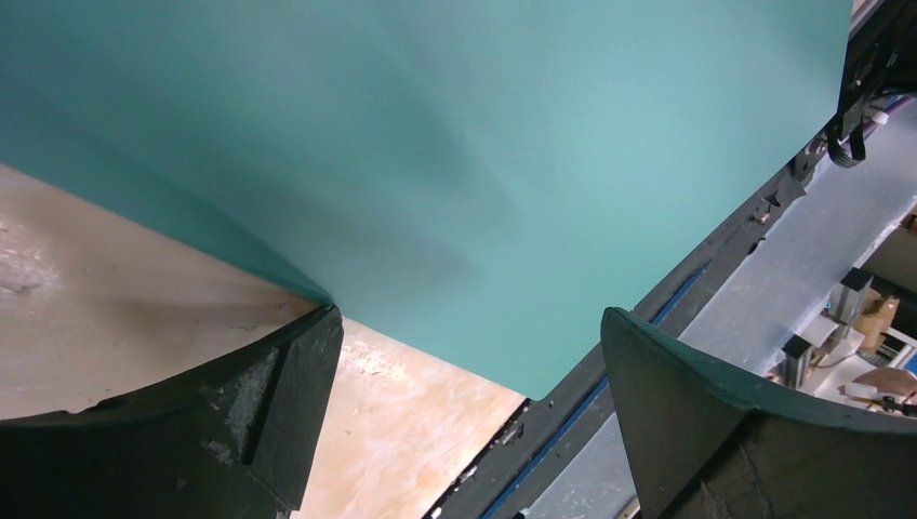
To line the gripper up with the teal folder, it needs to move 0.1 cm left.
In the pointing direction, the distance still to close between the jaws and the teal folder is 3.7 cm.
